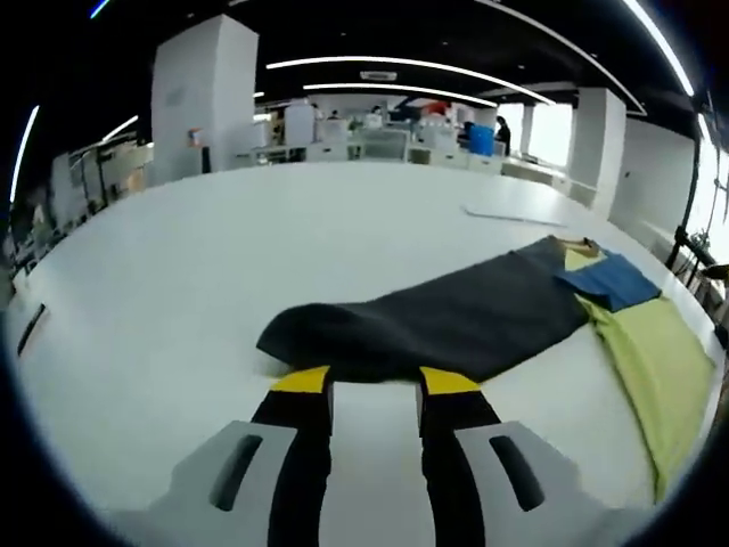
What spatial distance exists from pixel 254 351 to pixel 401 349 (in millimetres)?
114

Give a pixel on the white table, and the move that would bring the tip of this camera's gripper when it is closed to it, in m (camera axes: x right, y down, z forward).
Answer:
(229,262), offset (-0.182, -0.059, 0.145)

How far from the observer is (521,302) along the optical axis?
8.20 inches

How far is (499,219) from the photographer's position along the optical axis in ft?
1.41

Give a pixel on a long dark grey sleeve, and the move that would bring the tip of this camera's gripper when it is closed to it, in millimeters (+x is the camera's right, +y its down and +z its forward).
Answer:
[444,319], offset (60, -9, 66)

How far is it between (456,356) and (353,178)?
0.58m

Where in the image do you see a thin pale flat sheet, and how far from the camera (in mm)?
(512,212), 470 mm

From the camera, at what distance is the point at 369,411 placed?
134 millimetres

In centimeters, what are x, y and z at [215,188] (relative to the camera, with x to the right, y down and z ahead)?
(-49.5, -25.1, 60.6)

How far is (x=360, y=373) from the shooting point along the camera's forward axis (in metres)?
0.15

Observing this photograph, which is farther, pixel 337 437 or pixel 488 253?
pixel 488 253

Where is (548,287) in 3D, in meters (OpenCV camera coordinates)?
(0.197, 0.021, 0.223)

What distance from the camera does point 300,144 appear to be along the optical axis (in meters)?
1.99

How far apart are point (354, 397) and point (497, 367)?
103 mm

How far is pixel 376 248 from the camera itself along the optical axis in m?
0.30

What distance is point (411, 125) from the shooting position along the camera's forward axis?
16.212 feet

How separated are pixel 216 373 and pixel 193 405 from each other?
0.115ft

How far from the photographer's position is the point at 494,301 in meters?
0.21

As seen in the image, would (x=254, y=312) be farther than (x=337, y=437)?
Yes
